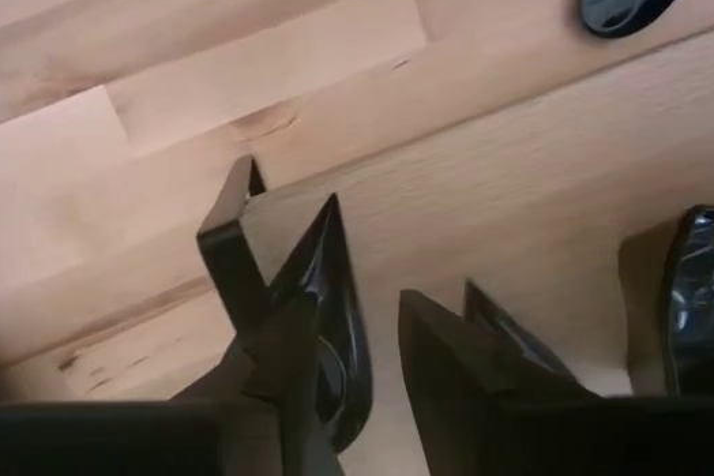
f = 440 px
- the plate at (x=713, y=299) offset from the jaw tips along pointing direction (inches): 0.8
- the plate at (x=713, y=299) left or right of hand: right
